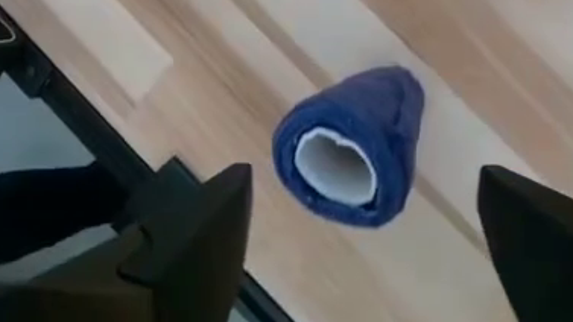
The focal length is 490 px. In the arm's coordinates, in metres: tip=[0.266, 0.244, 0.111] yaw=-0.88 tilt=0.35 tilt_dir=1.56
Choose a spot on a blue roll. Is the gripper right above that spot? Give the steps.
Blue roll: at (344, 140)
Where the gripper would land: (380, 164)
Gap right in the picture ≈ -0.010 m
Gap up in the picture ≈ 0.005 m
Picture right, in the arm's axes = (cos(yaw), sin(yaw)) = (cos(-0.88), sin(-0.88)) = (0.637, -0.771)
Picture up, in the arm's axes = (-sin(yaw), cos(yaw)) = (0.771, 0.637)
Move = gap right · picture right + gap up · picture up = -0.010 · (0.637, -0.771) + 0.005 · (0.771, 0.637) = (-0.003, 0.011) m
Goal = tip + move = (0.266, 0.244) + (-0.003, 0.011) = (0.263, 0.255) m
Distance to move = √((-0.003)² + 0.011²) = 0.011 m
Lined up (within 0.02 m)? 0.011 < 0.02, so yes
